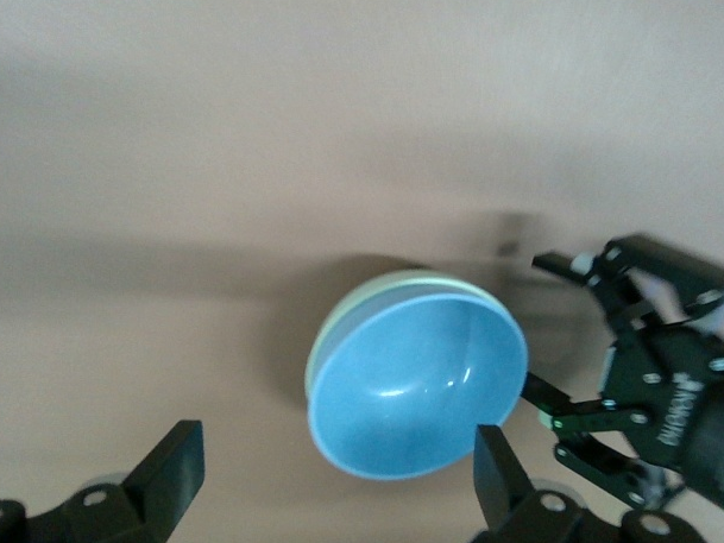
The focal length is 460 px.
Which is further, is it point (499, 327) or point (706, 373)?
point (499, 327)

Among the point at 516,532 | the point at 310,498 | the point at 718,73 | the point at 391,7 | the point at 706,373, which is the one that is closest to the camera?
the point at 516,532

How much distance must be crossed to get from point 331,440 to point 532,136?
0.215 m

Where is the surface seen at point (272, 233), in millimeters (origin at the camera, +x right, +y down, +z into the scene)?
(-54, -23, 281)

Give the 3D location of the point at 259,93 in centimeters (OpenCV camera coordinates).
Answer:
(-5.5, -9.6, 24.9)

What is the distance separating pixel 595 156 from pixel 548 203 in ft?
0.129

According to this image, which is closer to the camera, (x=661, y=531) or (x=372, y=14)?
(x=661, y=531)

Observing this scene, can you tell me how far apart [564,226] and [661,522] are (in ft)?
0.764

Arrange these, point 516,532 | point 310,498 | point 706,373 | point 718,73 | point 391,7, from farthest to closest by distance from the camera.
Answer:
point 310,498 → point 718,73 → point 391,7 → point 706,373 → point 516,532

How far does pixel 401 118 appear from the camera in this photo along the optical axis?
262mm

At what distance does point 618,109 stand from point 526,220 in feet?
0.274

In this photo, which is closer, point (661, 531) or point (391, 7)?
point (661, 531)

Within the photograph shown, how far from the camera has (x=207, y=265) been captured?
0.285 m

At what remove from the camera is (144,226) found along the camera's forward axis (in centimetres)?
27.1

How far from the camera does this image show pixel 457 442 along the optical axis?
0.968 ft

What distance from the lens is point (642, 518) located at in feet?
0.313

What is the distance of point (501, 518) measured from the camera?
0.372 ft

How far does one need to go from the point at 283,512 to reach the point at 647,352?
302 millimetres

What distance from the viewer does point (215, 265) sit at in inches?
11.24

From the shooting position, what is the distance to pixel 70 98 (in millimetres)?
241

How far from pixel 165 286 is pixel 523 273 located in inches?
9.15

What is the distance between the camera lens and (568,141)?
278 mm

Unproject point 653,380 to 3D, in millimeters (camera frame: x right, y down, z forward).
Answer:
(143, 54, 221)
